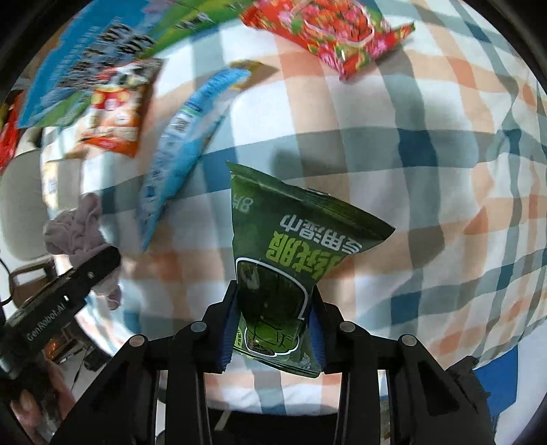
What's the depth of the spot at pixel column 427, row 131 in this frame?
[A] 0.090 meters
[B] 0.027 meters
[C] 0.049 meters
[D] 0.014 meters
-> [A] 0.090 meters
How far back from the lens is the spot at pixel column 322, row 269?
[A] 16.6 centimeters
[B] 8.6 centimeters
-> [B] 8.6 centimeters
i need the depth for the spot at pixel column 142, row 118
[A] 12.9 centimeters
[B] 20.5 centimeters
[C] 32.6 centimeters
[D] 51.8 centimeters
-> [A] 12.9 centimeters
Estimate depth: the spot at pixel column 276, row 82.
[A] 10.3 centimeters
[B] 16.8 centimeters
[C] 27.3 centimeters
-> [A] 10.3 centimeters
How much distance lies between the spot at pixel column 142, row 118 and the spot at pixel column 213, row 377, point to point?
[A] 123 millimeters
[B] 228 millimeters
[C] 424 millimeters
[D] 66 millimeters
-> [B] 228 millimeters
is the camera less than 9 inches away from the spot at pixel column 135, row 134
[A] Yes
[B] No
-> [A] Yes
